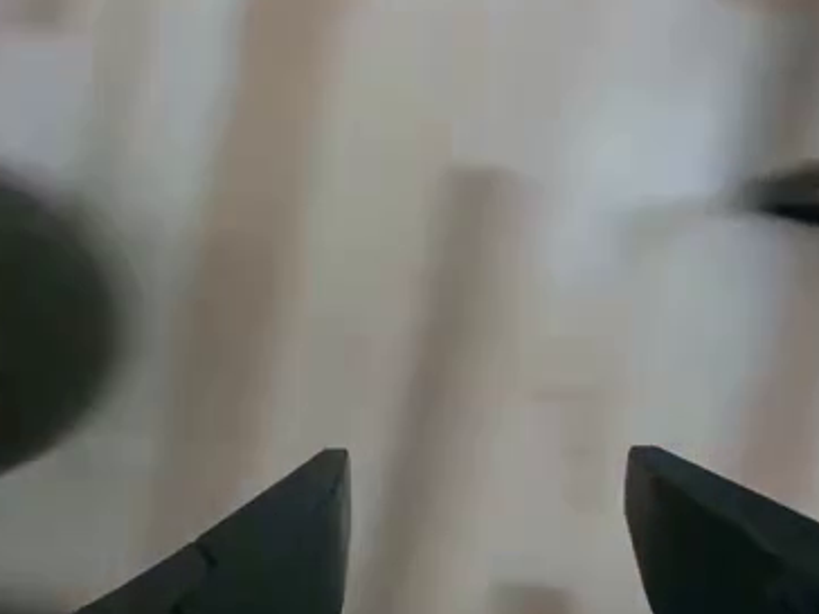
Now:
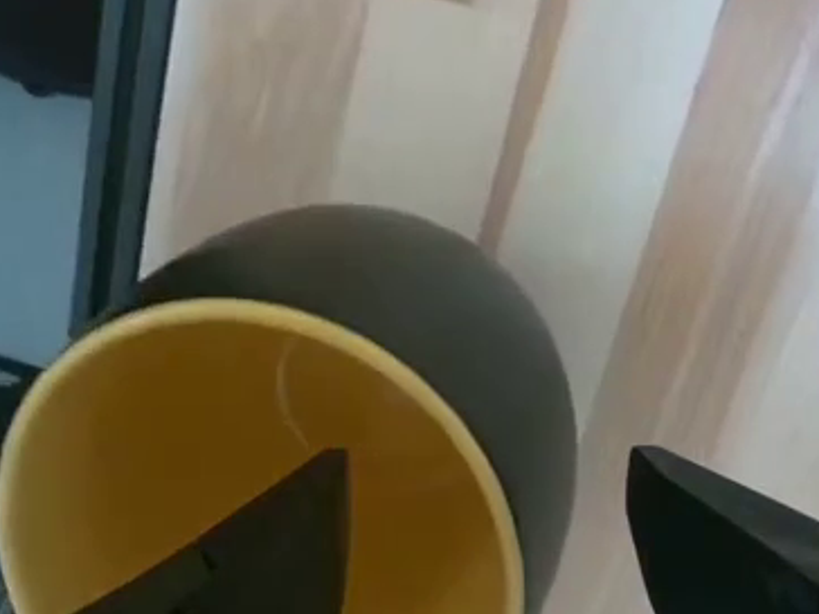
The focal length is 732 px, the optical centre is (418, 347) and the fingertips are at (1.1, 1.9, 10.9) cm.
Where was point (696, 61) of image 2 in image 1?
[217, 63]
